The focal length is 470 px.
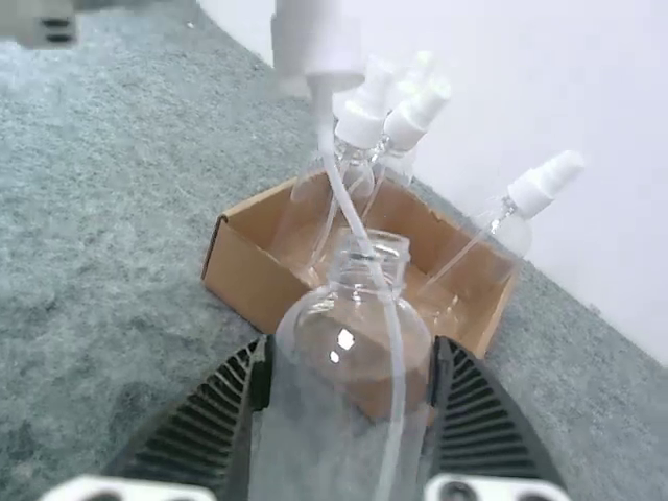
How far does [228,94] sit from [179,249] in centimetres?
24.7

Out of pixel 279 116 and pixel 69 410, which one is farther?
pixel 279 116

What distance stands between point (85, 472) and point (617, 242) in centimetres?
43.0

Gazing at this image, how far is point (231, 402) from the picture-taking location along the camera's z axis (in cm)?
10.3

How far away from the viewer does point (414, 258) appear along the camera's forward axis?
373mm

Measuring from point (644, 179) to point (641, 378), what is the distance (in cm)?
16.7

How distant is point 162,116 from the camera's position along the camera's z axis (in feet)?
1.321

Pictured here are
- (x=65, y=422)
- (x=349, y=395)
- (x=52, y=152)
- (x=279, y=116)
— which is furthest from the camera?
(x=279, y=116)

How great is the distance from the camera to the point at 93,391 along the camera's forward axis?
0.212m

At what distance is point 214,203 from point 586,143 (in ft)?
1.054

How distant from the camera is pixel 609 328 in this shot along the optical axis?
43.3cm

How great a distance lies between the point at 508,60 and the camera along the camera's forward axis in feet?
1.418

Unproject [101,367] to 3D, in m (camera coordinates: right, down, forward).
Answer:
(-0.114, 0.055, 0.222)

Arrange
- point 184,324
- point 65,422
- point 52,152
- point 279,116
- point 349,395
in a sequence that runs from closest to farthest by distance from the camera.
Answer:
point 349,395 < point 65,422 < point 184,324 < point 52,152 < point 279,116

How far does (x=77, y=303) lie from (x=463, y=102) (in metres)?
0.379

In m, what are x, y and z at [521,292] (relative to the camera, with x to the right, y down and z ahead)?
(0.157, 0.037, 0.418)

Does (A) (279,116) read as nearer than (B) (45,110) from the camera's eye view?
No

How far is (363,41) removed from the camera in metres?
0.507

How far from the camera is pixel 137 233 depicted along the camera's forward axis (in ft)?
0.961

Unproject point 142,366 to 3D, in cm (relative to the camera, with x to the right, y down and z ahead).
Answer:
(-9.8, 5.6, 23.0)

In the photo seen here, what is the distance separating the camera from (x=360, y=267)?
0.134 meters

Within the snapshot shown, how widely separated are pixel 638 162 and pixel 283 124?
325mm

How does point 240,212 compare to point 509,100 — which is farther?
point 509,100
